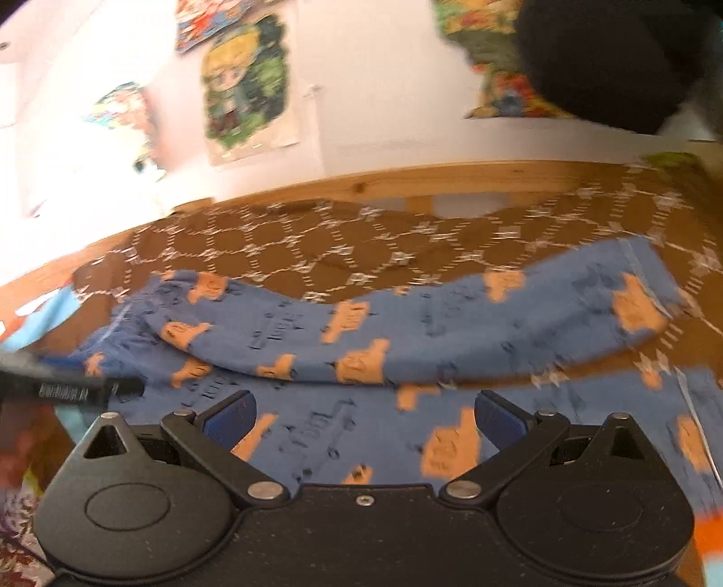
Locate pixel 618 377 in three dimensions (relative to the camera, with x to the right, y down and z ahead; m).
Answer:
(0.217, 0.056, 0.228)

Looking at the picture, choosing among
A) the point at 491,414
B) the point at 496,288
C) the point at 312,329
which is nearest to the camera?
the point at 491,414

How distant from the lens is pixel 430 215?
1.927ft

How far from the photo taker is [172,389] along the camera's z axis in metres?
0.339

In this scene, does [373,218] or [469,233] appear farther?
[373,218]

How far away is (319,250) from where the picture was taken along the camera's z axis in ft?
1.798

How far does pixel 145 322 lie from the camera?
37.4 centimetres

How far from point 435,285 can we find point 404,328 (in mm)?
83

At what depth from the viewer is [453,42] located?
484 mm

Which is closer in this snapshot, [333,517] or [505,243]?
[333,517]

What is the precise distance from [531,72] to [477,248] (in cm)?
27.3

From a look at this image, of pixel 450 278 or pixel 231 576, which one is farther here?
pixel 450 278

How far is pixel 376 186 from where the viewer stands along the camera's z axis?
1.962ft

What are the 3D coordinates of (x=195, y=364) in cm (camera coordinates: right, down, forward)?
(-20.6, 6.3, 36.7)

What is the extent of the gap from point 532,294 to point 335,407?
0.227 m

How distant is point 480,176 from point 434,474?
0.498 meters

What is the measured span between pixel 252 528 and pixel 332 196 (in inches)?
25.26

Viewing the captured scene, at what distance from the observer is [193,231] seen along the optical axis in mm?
549

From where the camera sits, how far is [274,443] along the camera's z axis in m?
0.265

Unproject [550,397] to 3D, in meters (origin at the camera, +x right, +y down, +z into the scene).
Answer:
(0.157, 0.073, 0.252)

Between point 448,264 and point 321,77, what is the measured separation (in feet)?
1.628

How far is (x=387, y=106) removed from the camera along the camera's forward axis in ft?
1.916

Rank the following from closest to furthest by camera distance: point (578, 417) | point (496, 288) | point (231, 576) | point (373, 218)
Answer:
point (231, 576) < point (578, 417) < point (496, 288) < point (373, 218)
